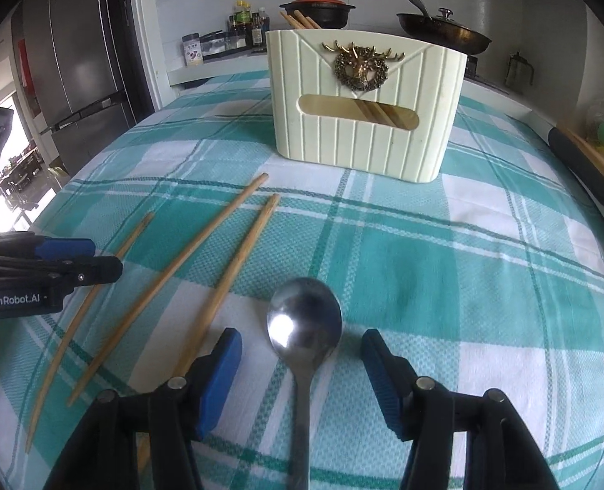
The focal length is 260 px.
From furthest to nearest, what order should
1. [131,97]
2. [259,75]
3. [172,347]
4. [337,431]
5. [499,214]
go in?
[131,97] → [259,75] → [499,214] → [172,347] → [337,431]

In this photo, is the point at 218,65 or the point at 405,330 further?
the point at 218,65

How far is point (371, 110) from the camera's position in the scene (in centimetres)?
17.3

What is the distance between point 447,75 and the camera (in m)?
0.130

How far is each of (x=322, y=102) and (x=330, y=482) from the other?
0.242m

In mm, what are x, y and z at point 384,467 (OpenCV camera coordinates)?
(37, 97, 76)

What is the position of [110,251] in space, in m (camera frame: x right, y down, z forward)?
(-0.157, 0.002, 0.168)

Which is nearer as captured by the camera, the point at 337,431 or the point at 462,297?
the point at 337,431

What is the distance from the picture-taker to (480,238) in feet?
0.537

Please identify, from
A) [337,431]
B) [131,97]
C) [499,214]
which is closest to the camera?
[337,431]

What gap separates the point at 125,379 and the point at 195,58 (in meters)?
0.855

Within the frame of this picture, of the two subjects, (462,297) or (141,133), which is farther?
(141,133)

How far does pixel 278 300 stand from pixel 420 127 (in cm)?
16.5

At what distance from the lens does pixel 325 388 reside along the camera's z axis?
4.10 inches

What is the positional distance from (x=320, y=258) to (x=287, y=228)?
0.112ft

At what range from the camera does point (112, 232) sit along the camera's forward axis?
183 mm

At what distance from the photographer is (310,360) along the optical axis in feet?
0.358

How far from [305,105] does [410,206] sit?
0.387 feet

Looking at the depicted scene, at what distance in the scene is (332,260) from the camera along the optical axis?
6.04 inches

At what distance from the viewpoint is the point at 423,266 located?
0.488 ft

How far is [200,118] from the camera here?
34.6 cm

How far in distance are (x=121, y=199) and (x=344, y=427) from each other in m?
0.275

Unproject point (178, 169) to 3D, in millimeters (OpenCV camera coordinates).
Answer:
(-129, -82, 240)
